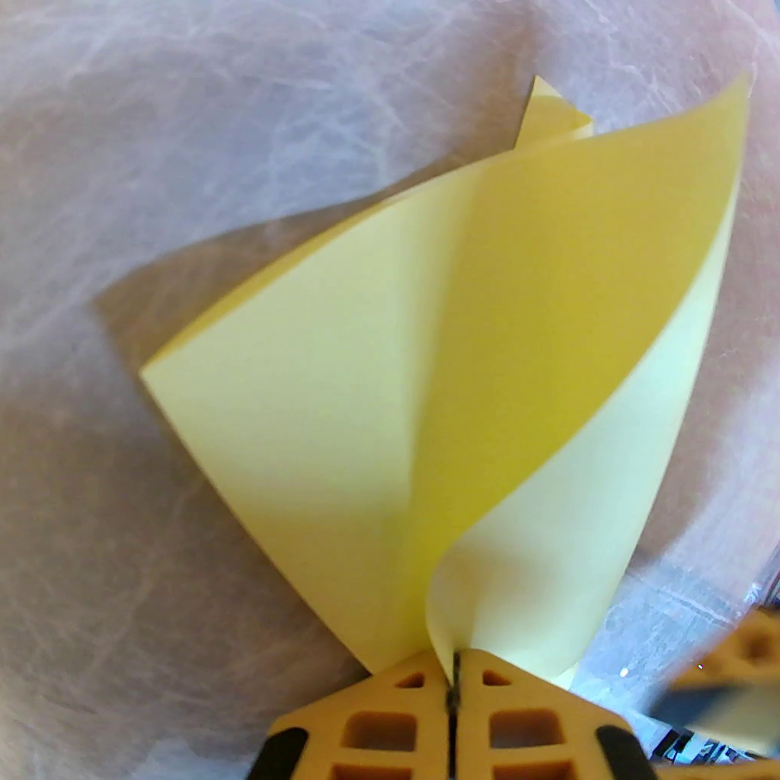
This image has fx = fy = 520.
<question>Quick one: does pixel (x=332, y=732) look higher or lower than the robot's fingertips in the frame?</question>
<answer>Lower.</answer>
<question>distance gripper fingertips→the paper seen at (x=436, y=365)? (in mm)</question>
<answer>56 mm.</answer>
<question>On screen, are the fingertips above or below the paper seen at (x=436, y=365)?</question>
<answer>Below.</answer>
